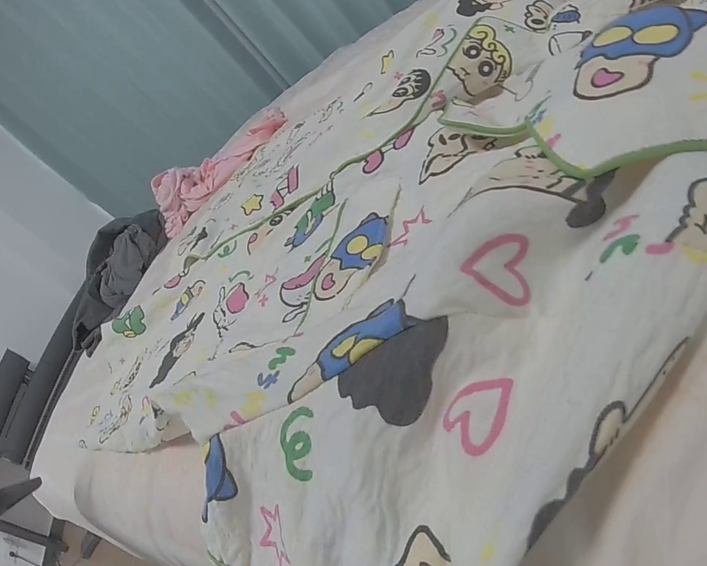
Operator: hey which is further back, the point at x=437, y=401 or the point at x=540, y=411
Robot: The point at x=437, y=401.
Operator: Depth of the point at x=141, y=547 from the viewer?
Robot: 0.239 metres.
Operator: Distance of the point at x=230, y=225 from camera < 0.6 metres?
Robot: Yes.
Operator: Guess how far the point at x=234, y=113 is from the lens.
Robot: 1.898 metres.
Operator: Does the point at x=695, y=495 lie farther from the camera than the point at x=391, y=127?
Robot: No.
